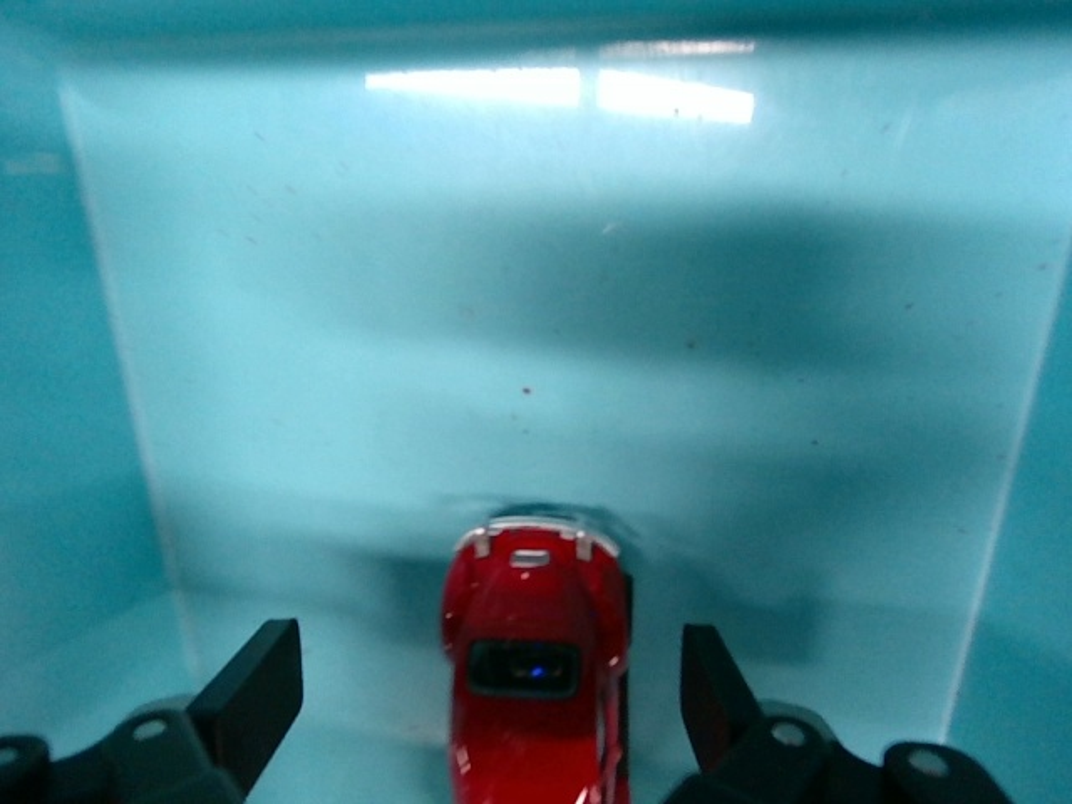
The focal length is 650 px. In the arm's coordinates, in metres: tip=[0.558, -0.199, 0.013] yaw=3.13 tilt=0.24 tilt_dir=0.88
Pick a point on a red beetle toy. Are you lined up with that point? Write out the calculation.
Red beetle toy: pixel (533, 670)
Where the gripper would land: (497, 640)
Error right in the picture ≈ 0.013 m
Error up in the picture ≈ 0.011 m (measured in the arm's xy plane; from this camera angle, the point appears below the landing spot)
Picture right, in the arm's axes = (cos(yaw), sin(yaw)) = (cos(3.13), sin(3.13)) = (-1.000, 0.012)
Picture up, in the arm's axes = (-sin(yaw), cos(yaw)) = (-0.012, -1.000)
Move = error right · picture right + error up · picture up = 0.013 · (-1.000, 0.012) + 0.011 · (-0.012, -1.000) = (-0.013, -0.011) m
Target = tip + move = (0.558, -0.199) + (-0.013, -0.011) = (0.545, -0.210) m
Distance to move = √((-0.013)² + (-0.011)²) = 0.017 m
Lined up (within 0.02 m)? 0.017 < 0.02, so yes
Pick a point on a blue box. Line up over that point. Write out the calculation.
Blue box: pixel (587, 335)
Where the gripper would land: (497, 640)
Error right in the picture ≈ 0.021 m
Error up in the picture ≈ 0.077 m
Picture right, in the arm's axes = (cos(yaw), sin(yaw)) = (cos(3.13), sin(3.13)) = (-1.000, 0.012)
Picture up, in the arm's axes = (-sin(yaw), cos(yaw)) = (-0.012, -1.000)
Move = error right · picture right + error up · picture up = 0.021 · (-1.000, 0.012) + 0.077 · (-0.012, -1.000) = (-0.022, -0.077) m
Target = tip + move = (0.558, -0.199) + (-0.022, -0.077) = (0.536, -0.276) m
Distance to move = √((-0.022)² + (-0.077)²) = 0.080 m
Lined up to begin with (within 0.02 m)? 0.080 ≥ 0.02, so no
